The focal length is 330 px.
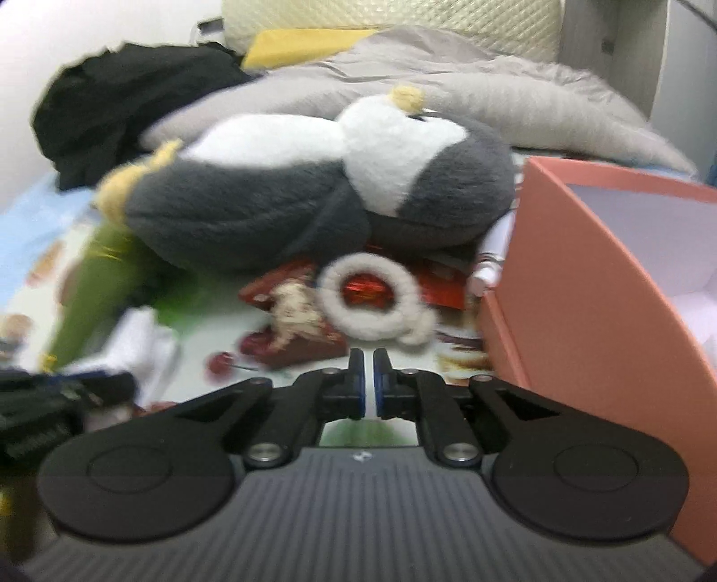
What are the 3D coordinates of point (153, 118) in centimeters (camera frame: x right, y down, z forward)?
(-38.2, -28.6, 46.3)

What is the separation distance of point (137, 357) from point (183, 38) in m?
2.136

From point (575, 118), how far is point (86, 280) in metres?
0.661

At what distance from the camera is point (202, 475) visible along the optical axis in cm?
4.6

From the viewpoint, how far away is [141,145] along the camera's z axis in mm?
466

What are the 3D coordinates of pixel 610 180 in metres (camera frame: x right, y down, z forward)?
(0.142, -0.056, 0.147)

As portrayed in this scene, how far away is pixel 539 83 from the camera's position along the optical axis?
455 mm

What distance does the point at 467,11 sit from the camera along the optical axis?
1226 mm

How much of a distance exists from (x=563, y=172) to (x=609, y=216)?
56 millimetres

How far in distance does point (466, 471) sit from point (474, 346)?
16.6cm

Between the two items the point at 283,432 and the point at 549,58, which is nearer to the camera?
the point at 283,432

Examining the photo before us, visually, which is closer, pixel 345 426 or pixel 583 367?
pixel 583 367

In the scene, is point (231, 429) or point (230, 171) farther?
point (230, 171)

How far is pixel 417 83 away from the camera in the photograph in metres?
0.453

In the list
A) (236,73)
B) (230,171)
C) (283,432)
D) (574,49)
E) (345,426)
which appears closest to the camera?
(283,432)

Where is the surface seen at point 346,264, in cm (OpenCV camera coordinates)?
(-1.2, -0.8, 22.2)

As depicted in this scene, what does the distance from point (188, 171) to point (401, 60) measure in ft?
2.300

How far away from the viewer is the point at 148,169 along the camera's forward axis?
0.671ft

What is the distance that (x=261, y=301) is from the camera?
198 mm

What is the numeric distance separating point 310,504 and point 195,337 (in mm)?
203

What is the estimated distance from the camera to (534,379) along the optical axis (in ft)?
0.463

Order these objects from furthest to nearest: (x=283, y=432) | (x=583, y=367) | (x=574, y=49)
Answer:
1. (x=574, y=49)
2. (x=583, y=367)
3. (x=283, y=432)

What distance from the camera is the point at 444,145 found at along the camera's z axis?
205 millimetres
